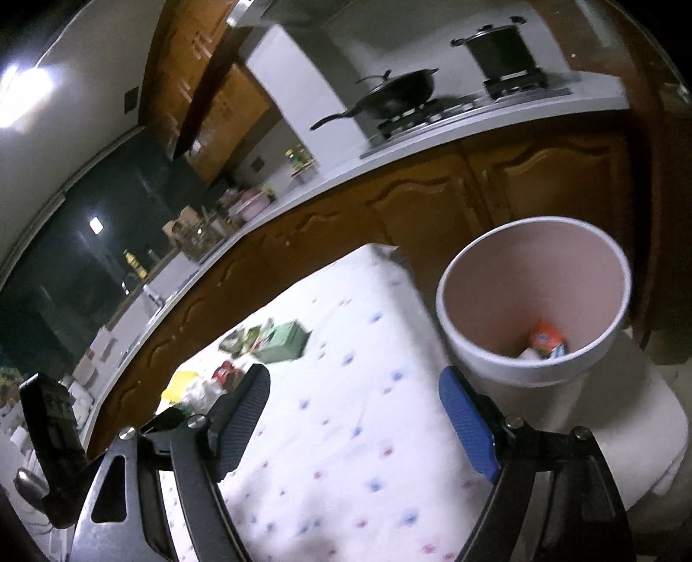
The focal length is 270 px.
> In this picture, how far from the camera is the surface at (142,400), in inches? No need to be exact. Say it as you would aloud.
Forty-two inches.
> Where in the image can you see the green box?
(283,341)
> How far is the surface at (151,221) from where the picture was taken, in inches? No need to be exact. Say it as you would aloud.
Sixty-four inches.
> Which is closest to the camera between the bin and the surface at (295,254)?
The bin.
